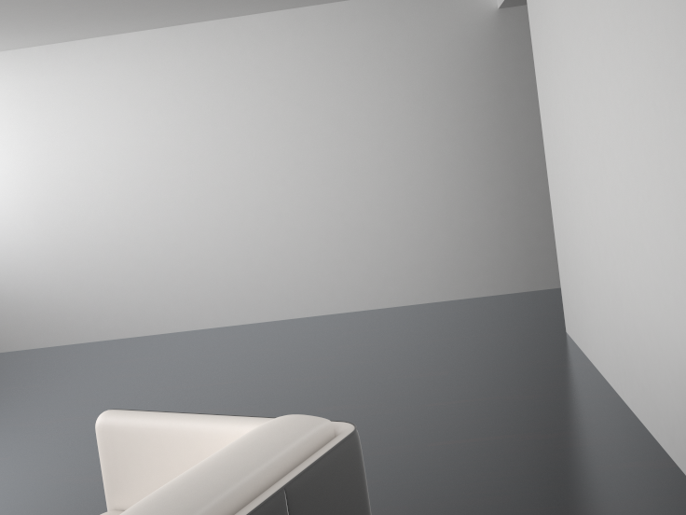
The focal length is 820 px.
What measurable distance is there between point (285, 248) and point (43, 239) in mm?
2047

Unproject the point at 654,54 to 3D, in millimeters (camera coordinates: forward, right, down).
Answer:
(2673, 1033, -671)

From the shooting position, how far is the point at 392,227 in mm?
6651

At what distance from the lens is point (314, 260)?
22.1ft

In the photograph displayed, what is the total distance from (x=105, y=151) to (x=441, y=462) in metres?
4.38

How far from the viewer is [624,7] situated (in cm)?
294

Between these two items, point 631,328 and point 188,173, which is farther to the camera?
point 188,173

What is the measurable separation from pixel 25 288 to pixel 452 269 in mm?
3575

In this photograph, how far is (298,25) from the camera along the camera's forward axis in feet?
21.2

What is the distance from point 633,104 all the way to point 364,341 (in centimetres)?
308

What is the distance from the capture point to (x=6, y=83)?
6721 mm

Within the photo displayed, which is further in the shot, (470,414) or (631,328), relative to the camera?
(470,414)

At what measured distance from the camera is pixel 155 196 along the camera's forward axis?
6.76 m

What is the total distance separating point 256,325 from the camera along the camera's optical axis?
22.2 ft

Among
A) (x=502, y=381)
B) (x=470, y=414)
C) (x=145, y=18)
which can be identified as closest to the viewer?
(x=470, y=414)

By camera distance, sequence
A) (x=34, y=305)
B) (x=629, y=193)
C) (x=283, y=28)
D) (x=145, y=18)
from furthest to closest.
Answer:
(x=34, y=305), (x=283, y=28), (x=145, y=18), (x=629, y=193)

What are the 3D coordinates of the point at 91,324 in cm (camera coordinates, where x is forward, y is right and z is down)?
(696, -211, 55)

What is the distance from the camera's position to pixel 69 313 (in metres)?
6.96

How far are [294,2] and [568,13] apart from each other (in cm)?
286

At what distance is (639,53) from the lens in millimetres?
2835

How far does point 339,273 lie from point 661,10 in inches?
174

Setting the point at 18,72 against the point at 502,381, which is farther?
the point at 18,72

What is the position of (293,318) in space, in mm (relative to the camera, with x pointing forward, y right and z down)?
(6822, -411, 498)
